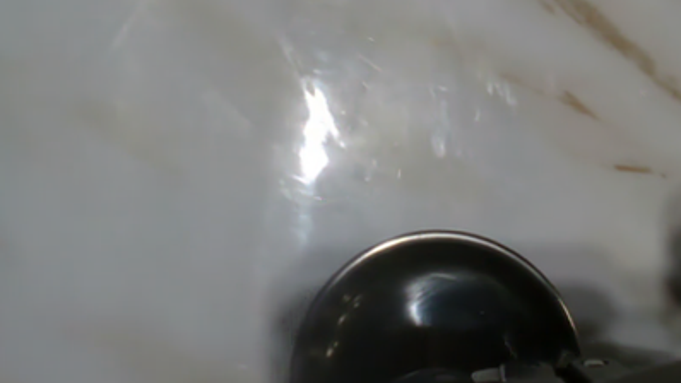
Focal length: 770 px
Guess how far the point at <101, 218> is from the lens.
Options: 69 mm | 102 mm | 149 mm | 217 mm
217 mm
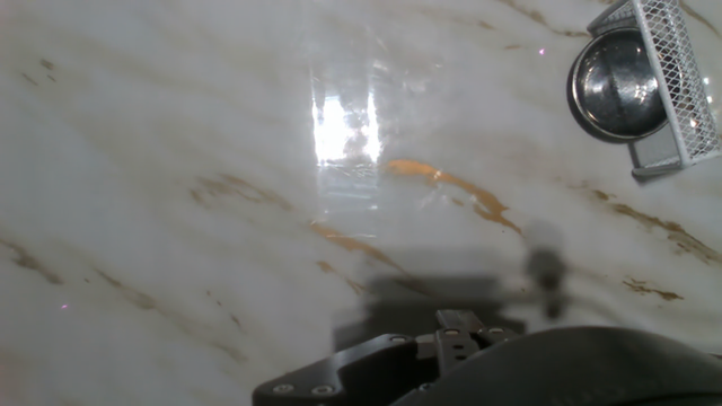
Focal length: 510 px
Guess how far the point at <135, 277> is from the lens.
Options: 817 mm | 374 mm | 1785 mm
374 mm
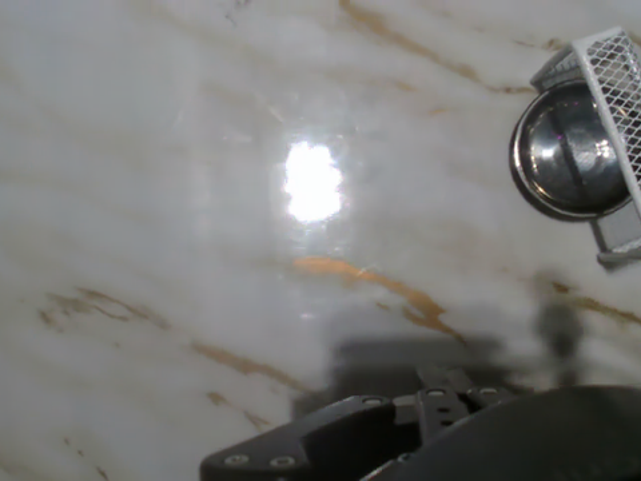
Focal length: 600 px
Guess how far the point at <265, 209> is from the lens.
Options: 752 mm | 352 mm
352 mm
